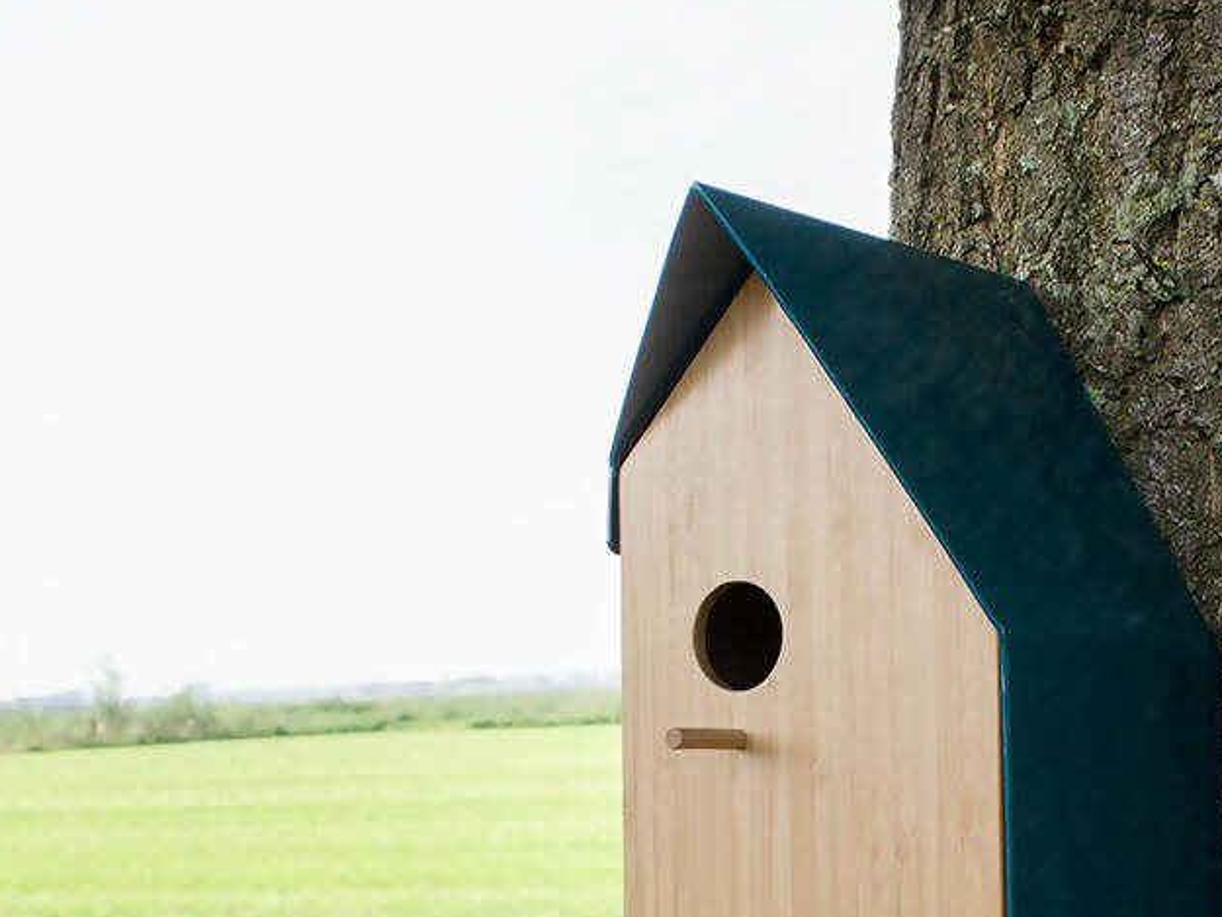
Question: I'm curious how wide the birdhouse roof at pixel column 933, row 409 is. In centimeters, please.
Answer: About 15.4cm, judging by the image.

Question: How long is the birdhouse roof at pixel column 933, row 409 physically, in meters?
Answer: Approximately 0.216m.

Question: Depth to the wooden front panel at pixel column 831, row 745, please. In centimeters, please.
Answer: Around 91.7cm.

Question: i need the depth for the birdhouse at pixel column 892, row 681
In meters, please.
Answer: It's roughly 0.904m from the lens.

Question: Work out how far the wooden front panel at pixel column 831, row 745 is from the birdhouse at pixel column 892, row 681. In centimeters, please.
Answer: I get 3.0cm.

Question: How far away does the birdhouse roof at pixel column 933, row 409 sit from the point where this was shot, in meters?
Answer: 0.927m.

